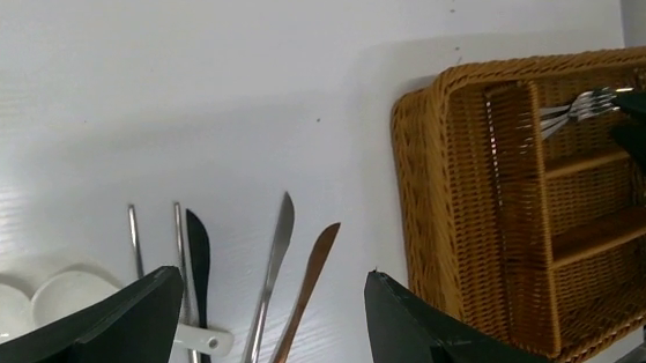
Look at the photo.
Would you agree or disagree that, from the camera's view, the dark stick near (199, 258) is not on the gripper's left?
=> disagree
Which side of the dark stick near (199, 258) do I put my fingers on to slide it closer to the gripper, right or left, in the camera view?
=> left
